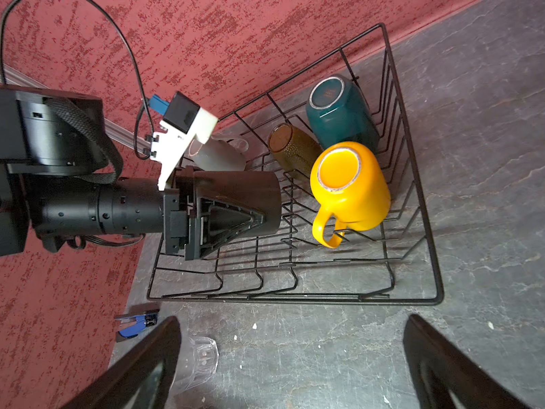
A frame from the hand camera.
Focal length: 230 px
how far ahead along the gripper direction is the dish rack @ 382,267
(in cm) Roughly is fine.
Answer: ~18 centimetres
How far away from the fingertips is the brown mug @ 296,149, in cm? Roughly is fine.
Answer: ~29 centimetres
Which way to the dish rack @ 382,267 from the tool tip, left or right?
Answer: right
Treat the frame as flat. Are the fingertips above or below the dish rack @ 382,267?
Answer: below
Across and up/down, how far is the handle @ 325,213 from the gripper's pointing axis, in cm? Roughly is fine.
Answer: 5 centimetres to the right, then 5 centimetres down
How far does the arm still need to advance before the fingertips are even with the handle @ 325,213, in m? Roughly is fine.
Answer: ~0.17 metres
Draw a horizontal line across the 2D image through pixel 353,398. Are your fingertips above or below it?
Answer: above
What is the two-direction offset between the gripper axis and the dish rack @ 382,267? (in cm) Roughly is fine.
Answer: 13 centimetres to the right, then 13 centimetres down
